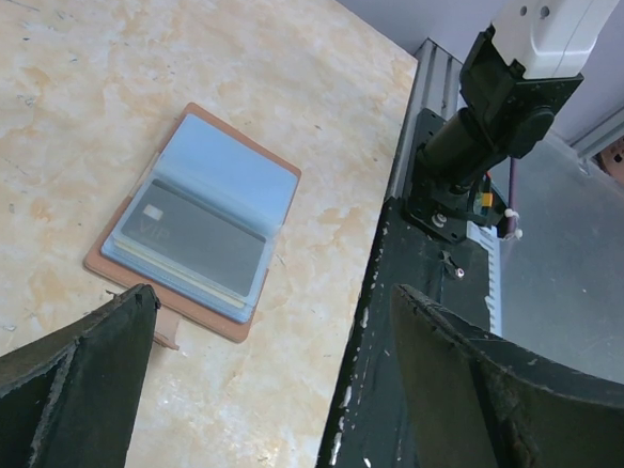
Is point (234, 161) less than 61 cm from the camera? Yep.
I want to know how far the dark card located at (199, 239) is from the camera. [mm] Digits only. 286
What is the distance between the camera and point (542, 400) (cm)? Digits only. 7
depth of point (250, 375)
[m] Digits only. 0.27
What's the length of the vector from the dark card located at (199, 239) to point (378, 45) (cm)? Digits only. 45
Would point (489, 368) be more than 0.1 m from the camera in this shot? Nope.
